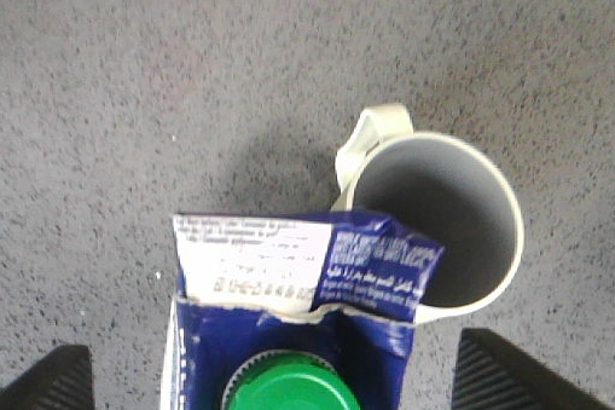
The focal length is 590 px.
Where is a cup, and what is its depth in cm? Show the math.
Pixel: (429, 179)
Endpoints: (361, 113), (495, 299)
Apparent span = sqrt((495 - 361)**2 + (299 - 113)**2) = 229 px
Actual span ~ 11.0 cm
Depth = focal length * actual span / apparent span = 590 * 11.0 / 229 = 28.3 cm
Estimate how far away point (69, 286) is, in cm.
33.0
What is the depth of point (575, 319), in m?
0.362
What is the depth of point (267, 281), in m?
0.142
